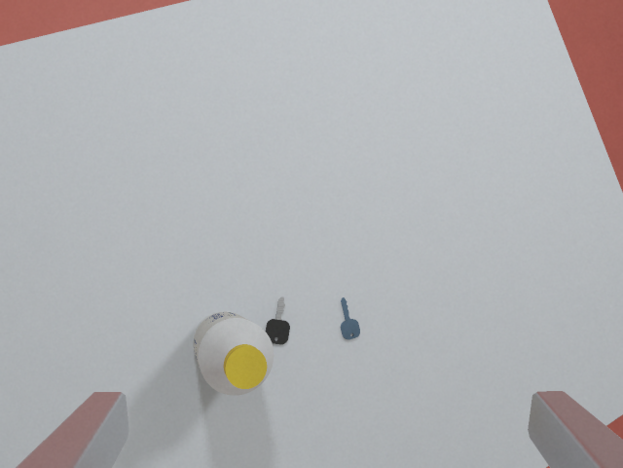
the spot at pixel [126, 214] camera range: 0.488 metres
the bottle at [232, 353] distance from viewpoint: 0.347 metres
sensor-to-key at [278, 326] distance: 0.518 metres
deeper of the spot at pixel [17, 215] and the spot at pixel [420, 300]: the spot at pixel [420, 300]
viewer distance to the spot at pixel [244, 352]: 0.349 metres
